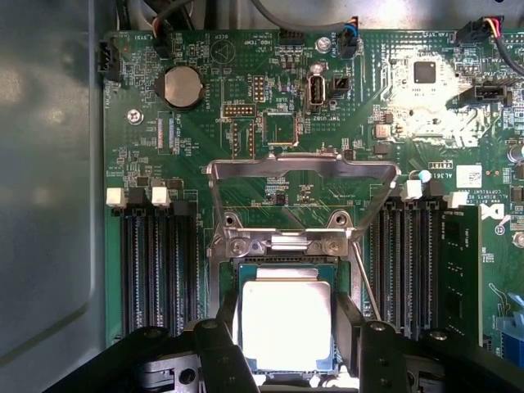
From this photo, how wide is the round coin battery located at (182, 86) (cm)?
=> roughly 2.2 cm
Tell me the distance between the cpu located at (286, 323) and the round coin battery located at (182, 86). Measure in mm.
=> roughly 126 mm
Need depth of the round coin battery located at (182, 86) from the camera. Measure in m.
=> roughly 0.158 m
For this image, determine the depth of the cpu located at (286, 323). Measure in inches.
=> roughly 6.0 in
